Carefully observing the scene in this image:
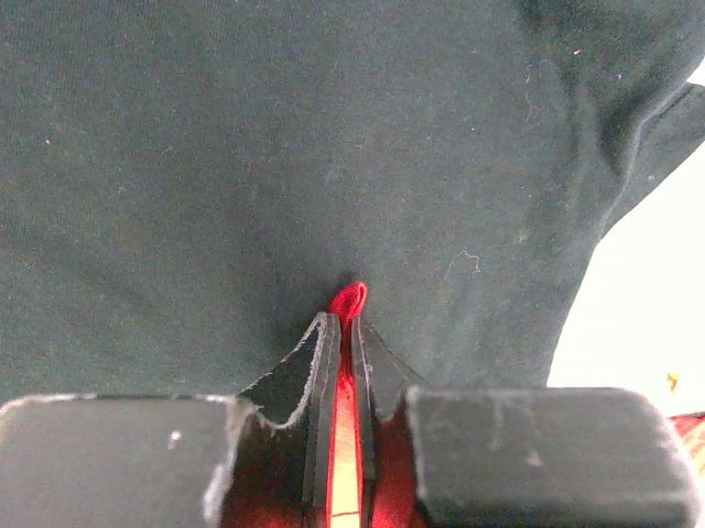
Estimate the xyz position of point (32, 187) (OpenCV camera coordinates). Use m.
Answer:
(-0.082, -0.020, 0.109)

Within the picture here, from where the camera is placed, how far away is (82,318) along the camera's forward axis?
0.417 feet

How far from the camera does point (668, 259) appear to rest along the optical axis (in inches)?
12.16

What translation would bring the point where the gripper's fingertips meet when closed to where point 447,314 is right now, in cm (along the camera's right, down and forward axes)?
(4.0, 0.0, 1.9)

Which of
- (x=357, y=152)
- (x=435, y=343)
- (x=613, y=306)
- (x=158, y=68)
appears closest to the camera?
(x=158, y=68)

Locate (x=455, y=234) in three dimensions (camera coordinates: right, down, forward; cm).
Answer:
(3.6, -1.1, 15.3)

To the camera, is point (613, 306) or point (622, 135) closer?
point (622, 135)

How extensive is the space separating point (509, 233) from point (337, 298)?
6.8 cm

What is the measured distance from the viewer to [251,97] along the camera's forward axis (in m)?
0.112

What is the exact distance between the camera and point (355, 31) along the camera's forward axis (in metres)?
0.113

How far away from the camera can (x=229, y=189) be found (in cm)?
12.1

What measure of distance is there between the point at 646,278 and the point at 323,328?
0.944 feet

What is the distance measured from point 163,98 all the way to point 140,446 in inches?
3.89

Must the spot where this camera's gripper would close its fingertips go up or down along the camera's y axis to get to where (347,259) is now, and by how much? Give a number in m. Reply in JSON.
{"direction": "up", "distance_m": 0.021}

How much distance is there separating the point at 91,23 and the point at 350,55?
6.1cm

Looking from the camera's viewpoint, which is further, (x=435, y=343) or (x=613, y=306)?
(x=613, y=306)

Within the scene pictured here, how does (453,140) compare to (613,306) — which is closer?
(453,140)

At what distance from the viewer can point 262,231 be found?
129mm

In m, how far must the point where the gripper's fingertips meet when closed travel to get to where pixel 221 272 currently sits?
0.044

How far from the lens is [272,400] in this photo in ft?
0.237

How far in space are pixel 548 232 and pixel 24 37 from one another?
164 millimetres

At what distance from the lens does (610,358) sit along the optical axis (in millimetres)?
328

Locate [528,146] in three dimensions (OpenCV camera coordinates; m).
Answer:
(0.059, -0.040, 0.145)

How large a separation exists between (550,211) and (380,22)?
90 mm

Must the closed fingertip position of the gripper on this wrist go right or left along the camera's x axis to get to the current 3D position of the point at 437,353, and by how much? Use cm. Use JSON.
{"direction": "right", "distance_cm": 3.7}

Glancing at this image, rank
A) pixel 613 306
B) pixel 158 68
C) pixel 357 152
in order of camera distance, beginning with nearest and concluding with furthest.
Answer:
pixel 158 68 < pixel 357 152 < pixel 613 306

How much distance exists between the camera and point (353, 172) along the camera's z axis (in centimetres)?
13.0
